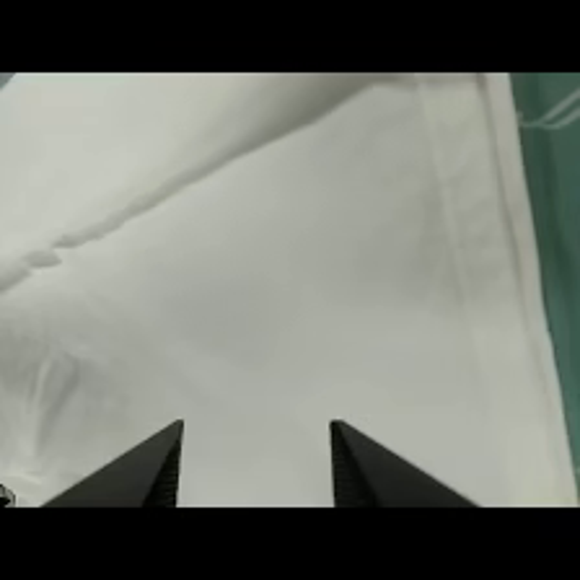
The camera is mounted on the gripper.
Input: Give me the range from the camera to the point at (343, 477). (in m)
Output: Depth: 0.179 m.
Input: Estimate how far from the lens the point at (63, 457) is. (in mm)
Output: About 552 mm from the camera.
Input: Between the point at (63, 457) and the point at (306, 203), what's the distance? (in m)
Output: 0.393 m
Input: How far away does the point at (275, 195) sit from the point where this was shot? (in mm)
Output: I'd say 276 mm.
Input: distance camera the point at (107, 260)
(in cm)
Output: Maybe 40.4 cm.
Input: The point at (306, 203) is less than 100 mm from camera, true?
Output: no
